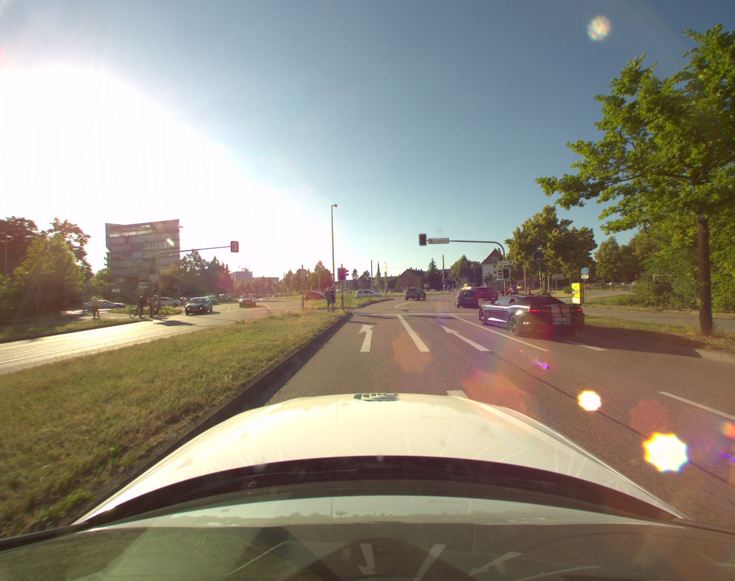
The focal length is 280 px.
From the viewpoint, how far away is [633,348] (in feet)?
22.7

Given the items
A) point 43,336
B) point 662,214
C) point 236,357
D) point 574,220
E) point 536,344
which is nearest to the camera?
point 236,357

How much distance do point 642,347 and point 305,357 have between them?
834cm

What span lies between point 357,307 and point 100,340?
614 inches

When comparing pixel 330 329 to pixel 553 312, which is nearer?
pixel 553 312

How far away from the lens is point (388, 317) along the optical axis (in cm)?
1487

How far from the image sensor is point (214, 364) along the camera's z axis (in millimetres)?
5061

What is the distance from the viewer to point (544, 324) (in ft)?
25.6

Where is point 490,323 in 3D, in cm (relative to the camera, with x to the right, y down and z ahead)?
(477, 140, 1115)

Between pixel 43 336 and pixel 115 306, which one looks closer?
pixel 43 336

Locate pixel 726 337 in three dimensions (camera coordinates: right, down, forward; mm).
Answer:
(8838, 1206, 6879)

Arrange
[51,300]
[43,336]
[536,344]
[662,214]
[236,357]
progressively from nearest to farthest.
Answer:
[236,357], [536,344], [662,214], [43,336], [51,300]

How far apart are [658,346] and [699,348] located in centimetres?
88

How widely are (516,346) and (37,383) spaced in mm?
9278

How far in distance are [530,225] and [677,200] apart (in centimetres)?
2604

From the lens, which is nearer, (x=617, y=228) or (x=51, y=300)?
(x=617, y=228)

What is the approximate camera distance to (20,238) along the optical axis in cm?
4391

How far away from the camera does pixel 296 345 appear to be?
674 centimetres

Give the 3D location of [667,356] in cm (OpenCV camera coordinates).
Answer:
(657, 148, 612)

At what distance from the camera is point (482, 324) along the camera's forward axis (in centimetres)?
1174

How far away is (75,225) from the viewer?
163ft

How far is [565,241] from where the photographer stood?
2914cm

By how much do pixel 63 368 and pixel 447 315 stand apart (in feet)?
48.4
